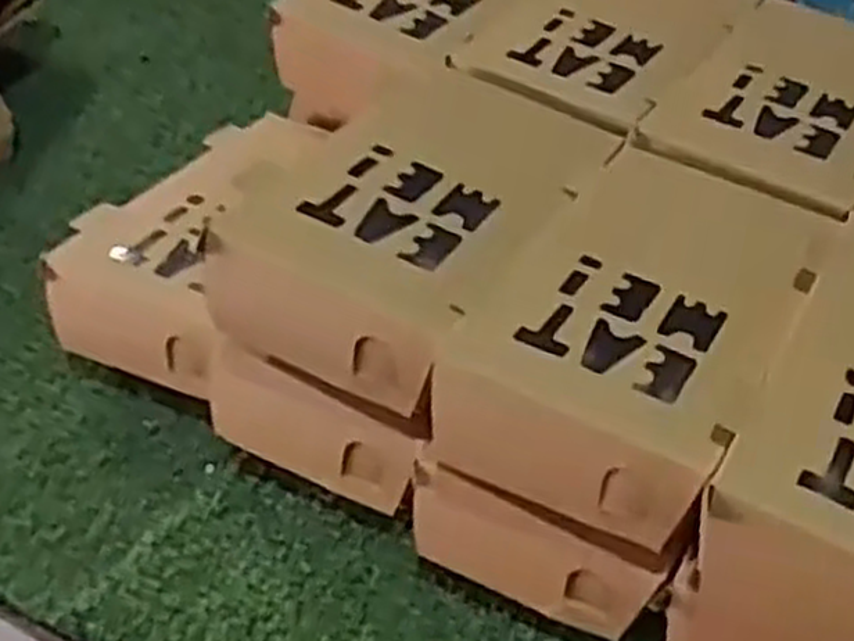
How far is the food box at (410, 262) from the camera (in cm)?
40.6
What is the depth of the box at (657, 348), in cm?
36.9
